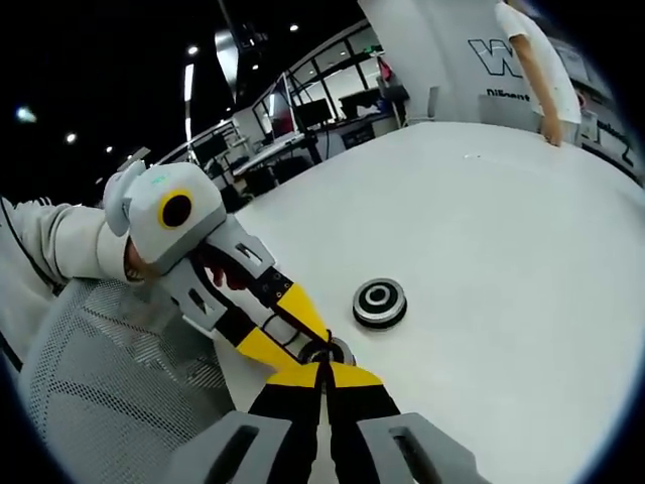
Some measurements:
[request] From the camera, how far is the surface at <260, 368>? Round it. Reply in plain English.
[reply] Along the camera's viewing axis, the surface at <260, 368> is 0.17 m out.
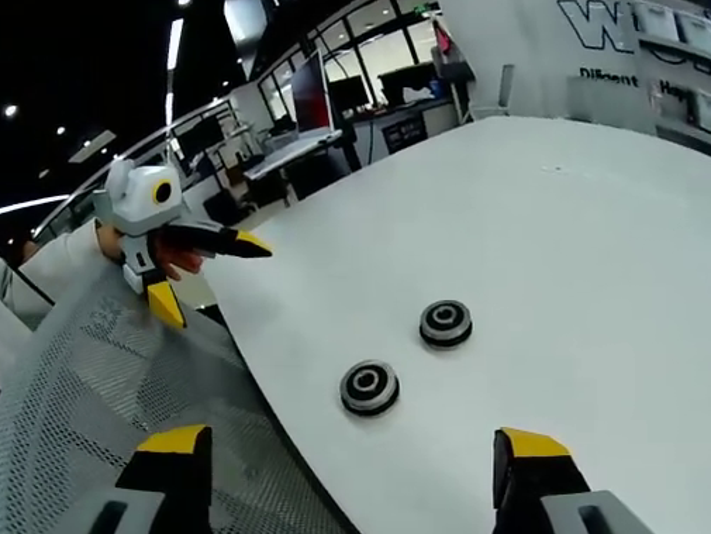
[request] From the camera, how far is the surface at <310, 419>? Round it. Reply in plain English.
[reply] Along the camera's viewing axis, the surface at <310, 419> is 0.21 m out.
